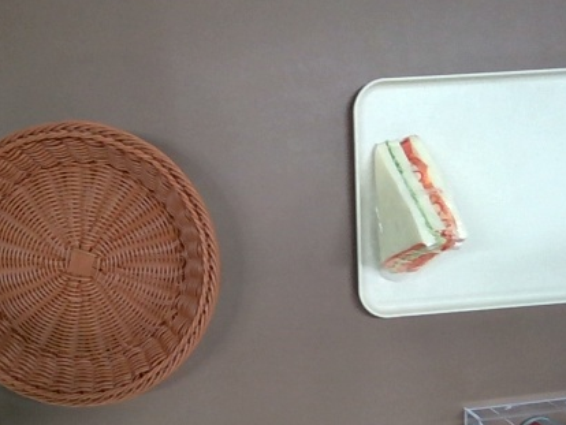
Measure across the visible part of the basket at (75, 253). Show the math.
Actual size ≈ 29.1 cm
Edges: (75, 122), (75, 405)
Size in the image = 405 - 122 = 283 px
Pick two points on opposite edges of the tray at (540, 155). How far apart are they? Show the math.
Actual size ≈ 26.7 cm
Edges: (497, 73), (510, 306)
Size in the image = sqrt((510 - 497)^2 + (306 - 73)^2) = 233 px
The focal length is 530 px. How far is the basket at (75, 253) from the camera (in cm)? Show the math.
Distance from the camera = focal length * actual size / size in the image = 530 * 29.1 / 283 = 54.5 cm
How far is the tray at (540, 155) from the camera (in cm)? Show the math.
Distance from the camera = focal length * actual size / size in the image = 530 * 26.7 / 233 = 60.7 cm
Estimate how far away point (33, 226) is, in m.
0.571
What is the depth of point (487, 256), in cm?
61.4
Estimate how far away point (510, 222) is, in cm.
60.9
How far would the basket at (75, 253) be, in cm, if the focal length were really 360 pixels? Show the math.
Distance from the camera = focal length * actual size / size in the image = 360 * 29.1 / 283 = 37.0 cm
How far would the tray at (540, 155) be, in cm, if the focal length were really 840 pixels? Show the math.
Distance from the camera = focal length * actual size / size in the image = 840 * 26.7 / 233 = 96.3 cm
